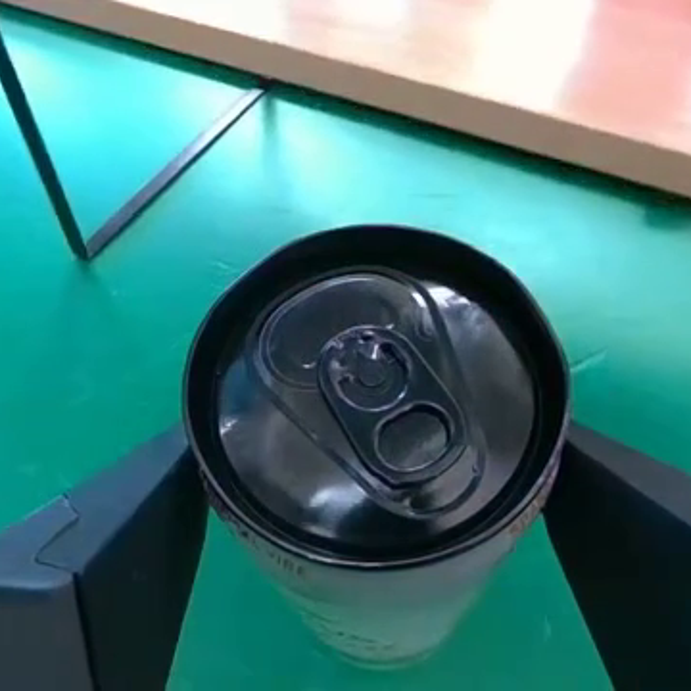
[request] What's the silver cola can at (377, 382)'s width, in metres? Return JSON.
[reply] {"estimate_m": 0.054}
